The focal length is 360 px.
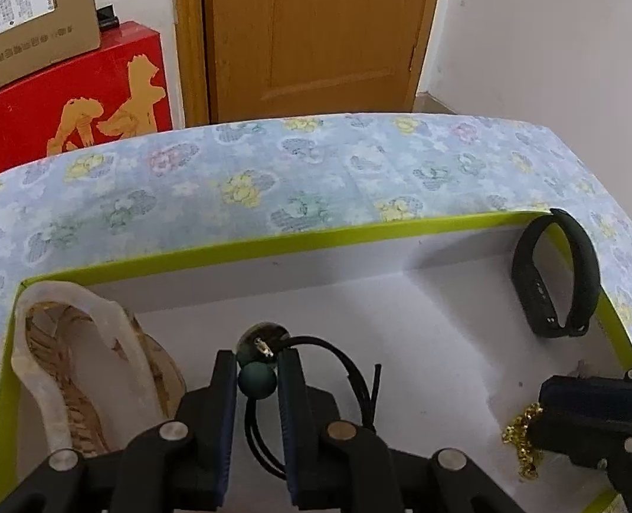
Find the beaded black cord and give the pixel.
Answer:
[257, 380]

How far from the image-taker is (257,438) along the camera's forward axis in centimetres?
11.8

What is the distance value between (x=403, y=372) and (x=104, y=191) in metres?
0.194

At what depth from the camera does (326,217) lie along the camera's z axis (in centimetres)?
19.8

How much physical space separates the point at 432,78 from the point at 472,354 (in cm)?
142.8

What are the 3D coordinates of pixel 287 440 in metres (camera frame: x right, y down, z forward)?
(-0.006, 0.044, 0.079)

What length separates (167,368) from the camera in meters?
0.120

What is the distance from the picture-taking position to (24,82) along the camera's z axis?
1.190 feet

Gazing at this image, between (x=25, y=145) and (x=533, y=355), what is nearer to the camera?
(x=533, y=355)

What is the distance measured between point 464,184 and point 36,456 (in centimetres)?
28.9

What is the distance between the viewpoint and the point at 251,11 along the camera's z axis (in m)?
0.672

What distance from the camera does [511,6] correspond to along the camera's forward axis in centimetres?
86.1

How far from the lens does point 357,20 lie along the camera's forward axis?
0.882 m

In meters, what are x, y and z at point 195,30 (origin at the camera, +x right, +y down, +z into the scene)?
(-0.239, -0.496, 0.644)

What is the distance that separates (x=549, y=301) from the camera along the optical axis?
16.0cm

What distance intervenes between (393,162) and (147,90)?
0.510m

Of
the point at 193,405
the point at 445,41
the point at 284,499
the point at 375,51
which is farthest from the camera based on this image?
the point at 445,41

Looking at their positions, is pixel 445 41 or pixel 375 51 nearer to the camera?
pixel 375 51
